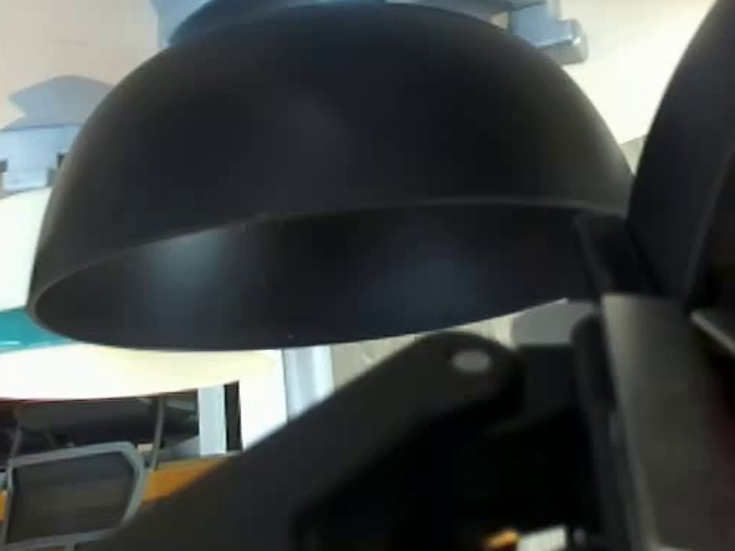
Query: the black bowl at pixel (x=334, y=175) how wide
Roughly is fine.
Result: 14 cm
